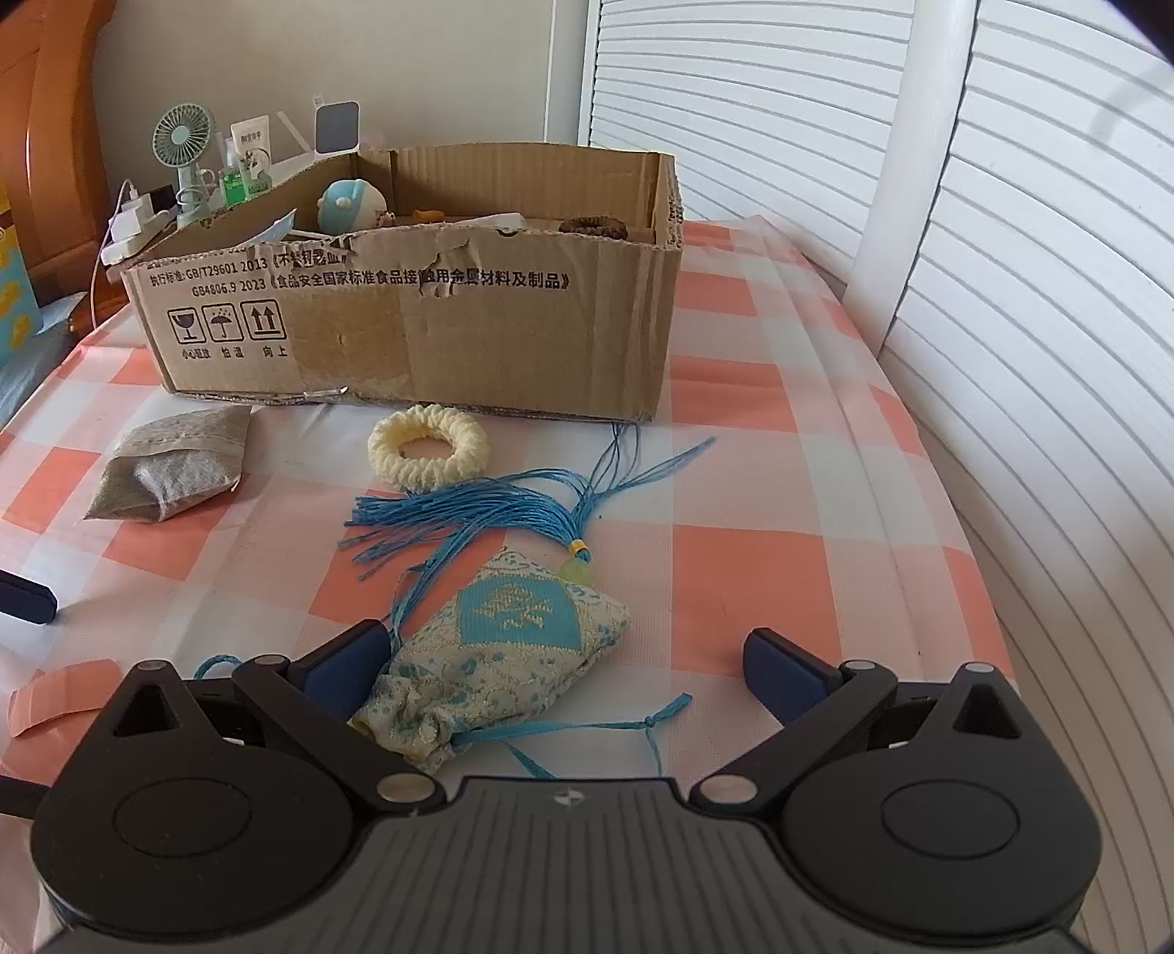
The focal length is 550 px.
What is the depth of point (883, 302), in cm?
31.9
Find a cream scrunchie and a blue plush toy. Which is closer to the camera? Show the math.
Cream scrunchie: pixel (417, 475), depth: about 18.7 cm
Blue plush toy: pixel (352, 203), depth: about 30.4 cm
Depths: 18.7 < 30.4
Closer to the camera: cream scrunchie
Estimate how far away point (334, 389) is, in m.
0.219
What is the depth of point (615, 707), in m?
0.140
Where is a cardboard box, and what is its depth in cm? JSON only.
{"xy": [540, 319], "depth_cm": 18.6}
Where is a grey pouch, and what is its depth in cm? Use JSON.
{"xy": [177, 461], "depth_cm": 17.5}
